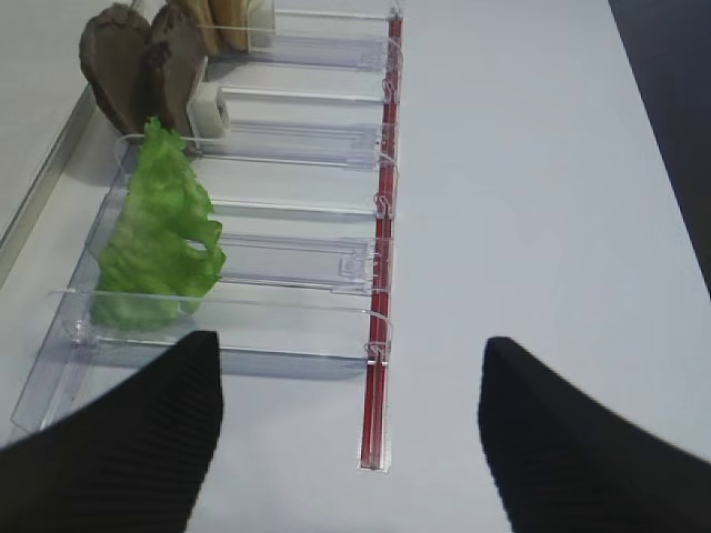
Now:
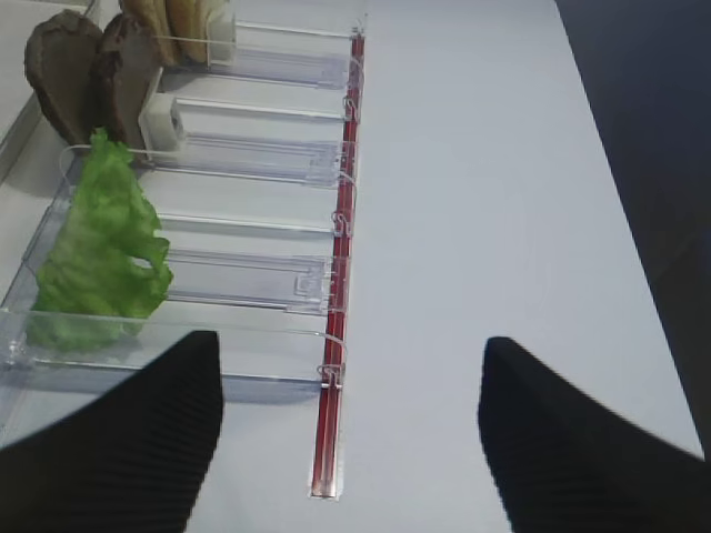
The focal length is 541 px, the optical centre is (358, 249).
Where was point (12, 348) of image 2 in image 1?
[79, 326]
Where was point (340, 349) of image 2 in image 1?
[385, 327]
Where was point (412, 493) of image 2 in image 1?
[459, 466]
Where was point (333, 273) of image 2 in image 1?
[377, 254]
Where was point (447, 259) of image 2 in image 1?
[490, 238]
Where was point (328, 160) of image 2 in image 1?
[368, 143]
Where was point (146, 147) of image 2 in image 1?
[193, 135]
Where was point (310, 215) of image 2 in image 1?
[353, 198]
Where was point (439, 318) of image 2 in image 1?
[483, 296]
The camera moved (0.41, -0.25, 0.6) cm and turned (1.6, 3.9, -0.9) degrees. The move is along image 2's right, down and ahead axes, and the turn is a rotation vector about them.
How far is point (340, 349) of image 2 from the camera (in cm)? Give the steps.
Match in image 1: (385, 327)
Lens distortion: small
Corrected for the turn = (385, 327) rotated by (-1.6, -3.9, 0.9) degrees = (347, 343)
Shift in x = 347 - 340 = 7 px, too small to triangulate
Estimated depth ≈ 31.2 cm
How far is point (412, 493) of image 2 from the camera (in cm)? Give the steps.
Match in image 1: (459, 466)
Lens distortion: small
Corrected for the turn = (459, 466) rotated by (-1.6, -3.9, 0.9) degrees = (419, 483)
Shift in y = 483 - 493 = -10 px
Pixels from centre = 483 - 249 = 234 px
Depth = (focal length × move down - pixels from centre × move ahead) / shift = (541 × (-0.25) - 234 × 0.6) / (-10) = (-135.25 - 140.4) / (-10) = -275.65 / (-10) = 27.6 cm
